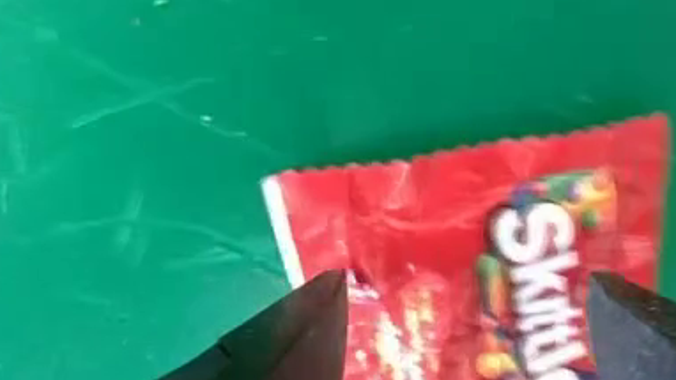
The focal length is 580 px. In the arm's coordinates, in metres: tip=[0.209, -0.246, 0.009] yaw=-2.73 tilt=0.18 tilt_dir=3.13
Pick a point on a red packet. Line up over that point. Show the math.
Red packet: at (492, 306)
Where the gripper would land: (467, 290)
Gap right in the image ≈ 0.005 m
Gap up in the image ≈ -0.004 m
Image right, in the arm's axes = (cos(yaw), sin(yaw)) = (cos(-2.73), sin(-2.73)) = (-0.916, -0.400)
Image up, in the arm's axes = (-sin(yaw), cos(yaw)) = (0.400, -0.916)
Move = gap right × image right + gap up × image up = 0.005 × (-0.916, -0.400) + (-0.004) × (0.400, -0.916) = (-0.006, 0.002) m
Goal = tip + move = (0.209, -0.246) + (-0.006, 0.002) = (0.203, -0.244) m
Distance to move = √((-0.006)² + 0.002²) = 0.006 m
Already lined up (within 0.02 m)? 0.006 < 0.02, so yes
